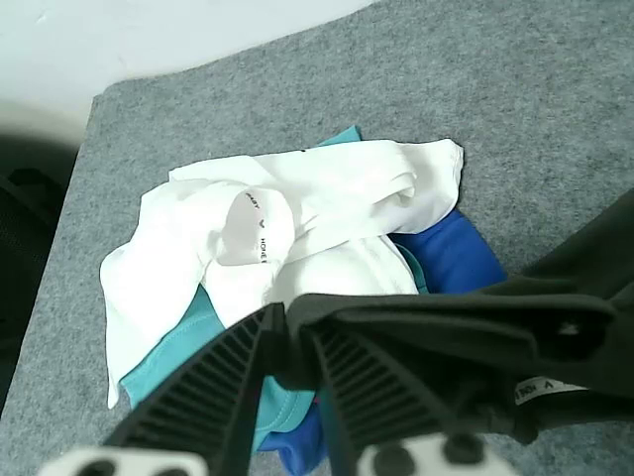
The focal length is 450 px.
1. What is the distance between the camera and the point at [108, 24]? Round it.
0.49 m from the camera.
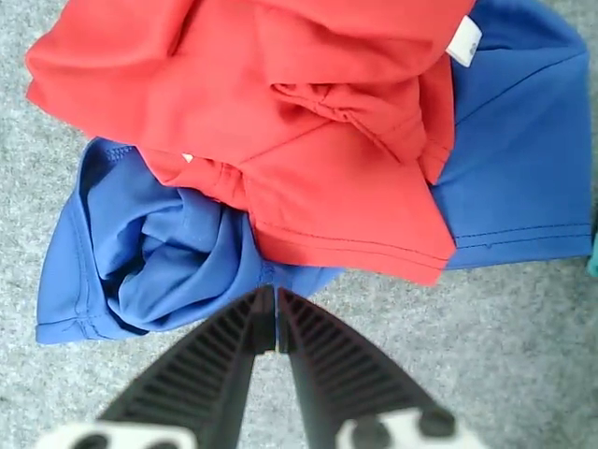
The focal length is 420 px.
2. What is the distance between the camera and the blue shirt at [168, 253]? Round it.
0.17 m from the camera.
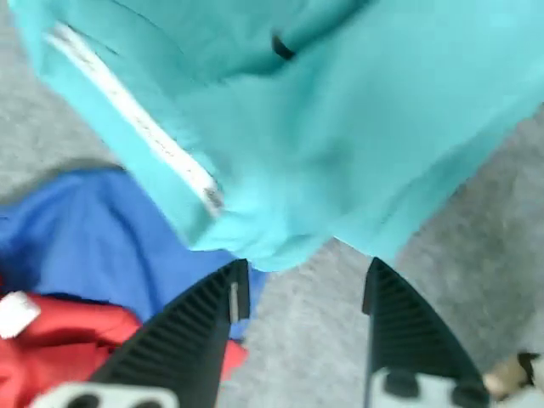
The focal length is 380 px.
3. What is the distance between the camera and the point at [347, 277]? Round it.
0.21 m from the camera.
